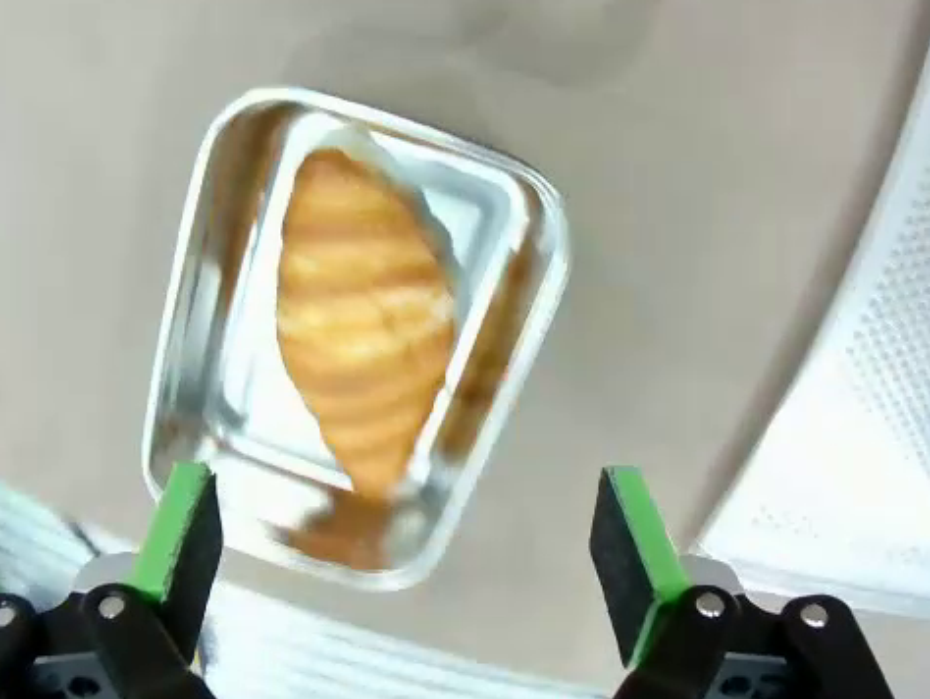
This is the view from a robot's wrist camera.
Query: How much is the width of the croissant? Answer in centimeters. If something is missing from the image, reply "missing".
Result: Just about 6.7 centimeters.
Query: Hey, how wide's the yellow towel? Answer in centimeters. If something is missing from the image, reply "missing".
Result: missing
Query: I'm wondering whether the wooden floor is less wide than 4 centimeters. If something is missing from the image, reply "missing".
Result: missing
